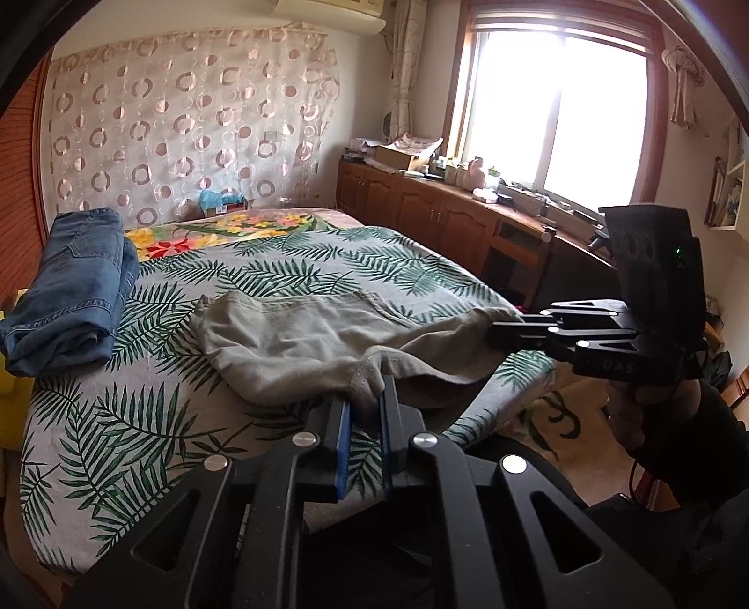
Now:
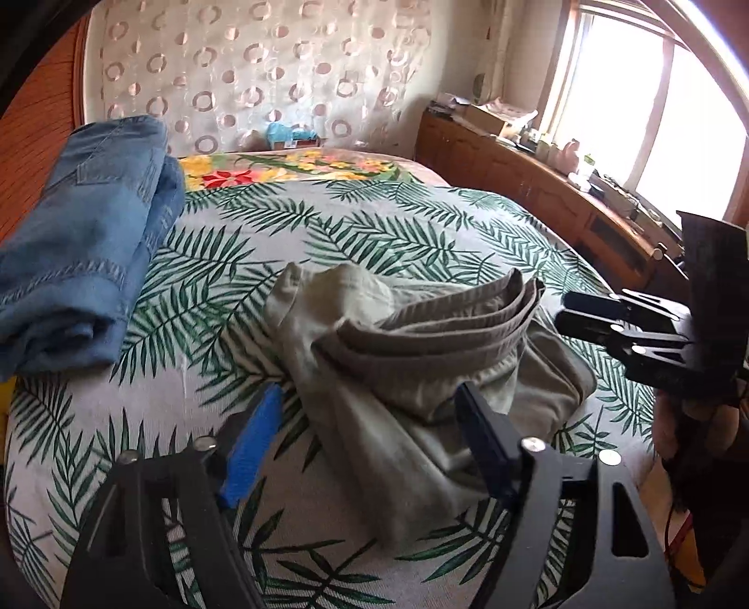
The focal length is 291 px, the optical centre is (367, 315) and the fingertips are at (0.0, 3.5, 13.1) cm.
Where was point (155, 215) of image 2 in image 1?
[123, 277]
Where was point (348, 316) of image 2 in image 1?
[231, 318]
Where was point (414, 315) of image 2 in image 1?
[276, 316]
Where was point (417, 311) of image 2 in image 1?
[278, 313]
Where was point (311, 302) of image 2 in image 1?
[213, 313]
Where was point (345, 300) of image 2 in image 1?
[229, 309]
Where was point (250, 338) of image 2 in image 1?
[183, 339]
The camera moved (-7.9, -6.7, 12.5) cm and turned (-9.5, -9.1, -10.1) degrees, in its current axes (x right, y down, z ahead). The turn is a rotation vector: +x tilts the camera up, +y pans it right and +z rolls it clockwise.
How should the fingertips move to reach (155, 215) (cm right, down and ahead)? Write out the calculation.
Same point in image 1: (123, 277)
Lens distortion: too large to triangulate
Depth ≈ 19.2 cm
Right of the camera ≈ -18.5 cm
Down from the camera ≈ -8.7 cm
From the fingertips = (right, down, depth) - fingertips = (-18.5, -8.7, 19.2) - (0.0, 3.5, 13.1) = (-18.5, -12.2, 6.1) cm
Between the fingers? no
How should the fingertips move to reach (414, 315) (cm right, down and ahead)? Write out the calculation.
Same point in image 1: (276, 316)
Lens distortion: too large to triangulate
Depth ≈ 15.7 cm
Right of the camera = (x - centre x) · depth / focal length = (414 - 367) · 15.7 / 291 = 2.5 cm
Down from the camera = (y - centre y) · depth / focal length = (315 - 315) · 15.7 / 291 = 0.0 cm
From the fingertips = (right, down, depth) - fingertips = (2.5, 0.0, 15.7) - (0.0, 3.5, 13.1) = (2.5, -3.5, 2.6) cm
Between the fingers? no
